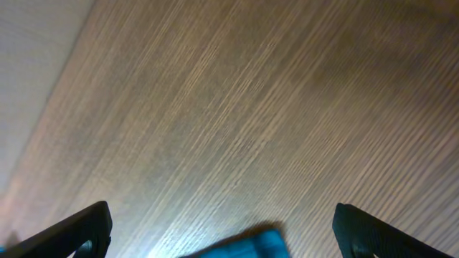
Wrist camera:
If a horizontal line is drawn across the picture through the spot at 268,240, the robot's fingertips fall above it.
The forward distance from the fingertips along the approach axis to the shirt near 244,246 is 3 inches.
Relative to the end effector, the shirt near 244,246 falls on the right.
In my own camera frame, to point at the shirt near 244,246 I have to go down.
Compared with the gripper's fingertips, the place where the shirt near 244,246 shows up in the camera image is lower.
